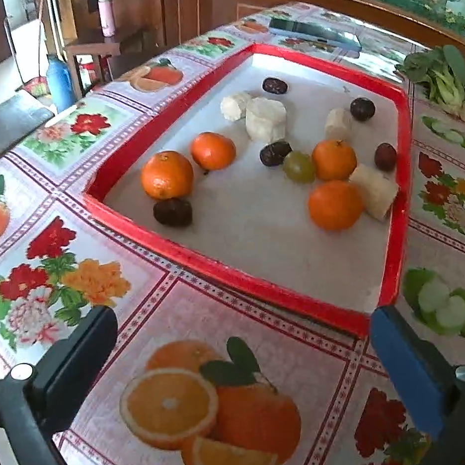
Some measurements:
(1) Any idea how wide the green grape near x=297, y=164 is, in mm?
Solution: 24 mm.
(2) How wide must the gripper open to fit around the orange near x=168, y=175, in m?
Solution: 0.036 m.
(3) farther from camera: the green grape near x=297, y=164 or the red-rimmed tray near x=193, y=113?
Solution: The red-rimmed tray.
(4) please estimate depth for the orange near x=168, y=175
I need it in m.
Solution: 0.194 m.
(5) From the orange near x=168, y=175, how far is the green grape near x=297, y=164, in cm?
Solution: 9.5 cm.
